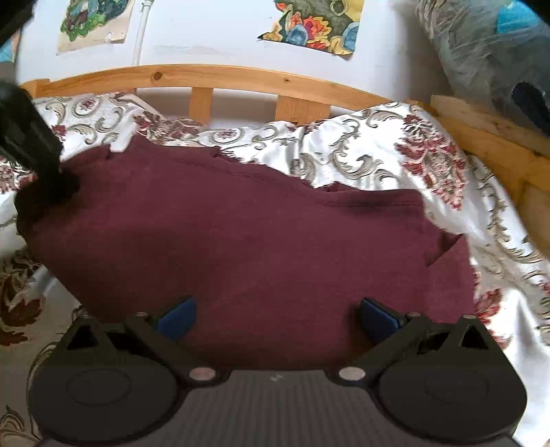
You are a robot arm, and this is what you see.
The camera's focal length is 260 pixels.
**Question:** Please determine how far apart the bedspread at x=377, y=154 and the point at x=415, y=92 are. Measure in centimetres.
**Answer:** 40.8 centimeters.

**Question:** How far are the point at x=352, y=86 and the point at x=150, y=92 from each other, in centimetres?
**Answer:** 48.5 centimeters.

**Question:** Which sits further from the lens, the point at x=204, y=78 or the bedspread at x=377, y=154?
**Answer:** The point at x=204, y=78.

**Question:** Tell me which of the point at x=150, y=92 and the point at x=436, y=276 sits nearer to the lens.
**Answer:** The point at x=436, y=276.

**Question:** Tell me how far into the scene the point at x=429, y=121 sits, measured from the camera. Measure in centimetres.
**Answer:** 38.0 centimeters.

